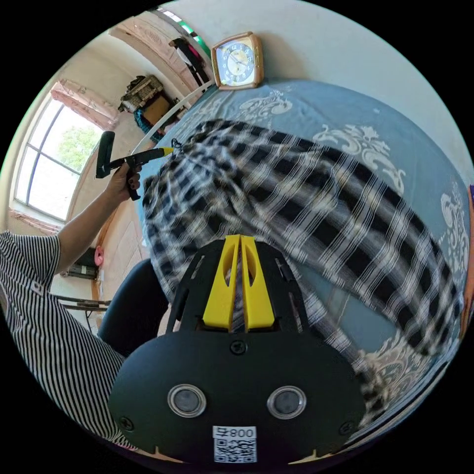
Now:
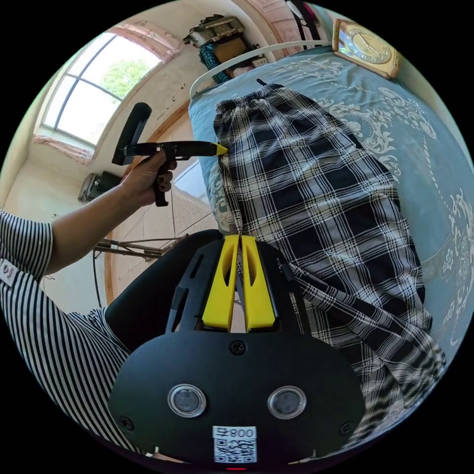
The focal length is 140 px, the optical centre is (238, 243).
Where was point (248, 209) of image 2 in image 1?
[157, 232]
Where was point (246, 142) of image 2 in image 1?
[156, 194]
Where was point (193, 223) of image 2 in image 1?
hidden
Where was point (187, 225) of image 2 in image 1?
hidden
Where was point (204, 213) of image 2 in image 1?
hidden
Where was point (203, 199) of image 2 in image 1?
hidden
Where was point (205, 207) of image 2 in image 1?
hidden
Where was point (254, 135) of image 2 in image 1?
[160, 188]
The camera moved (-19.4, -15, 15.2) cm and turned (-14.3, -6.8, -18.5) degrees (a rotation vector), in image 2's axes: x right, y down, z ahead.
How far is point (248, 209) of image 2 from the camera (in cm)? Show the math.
Match in image 1: (157, 232)
Lens distortion: too large to triangulate
Estimated depth ≈ 25.9 cm
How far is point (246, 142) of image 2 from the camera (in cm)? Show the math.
Match in image 1: (156, 194)
Lens distortion: too large to triangulate
Estimated depth ≈ 28.8 cm
